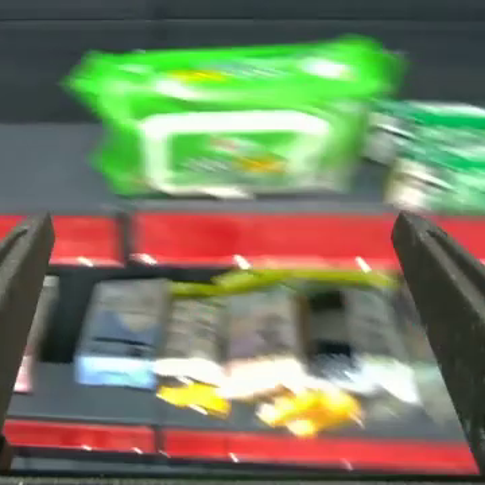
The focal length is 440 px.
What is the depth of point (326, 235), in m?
0.328
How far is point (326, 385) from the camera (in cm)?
59.0
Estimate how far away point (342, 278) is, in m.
0.704
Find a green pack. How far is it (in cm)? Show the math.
Pixel: (235, 121)
Opposite edges: (232, 49), (242, 193)
Span in the image = sqrt((242 - 232)^2 + (193 - 49)^2) = 144 px
Real span ≈ 10.0 cm
Distance from the camera = focal length * real span / span in the image = 440 * 10.0 / 144 = 30.6 cm
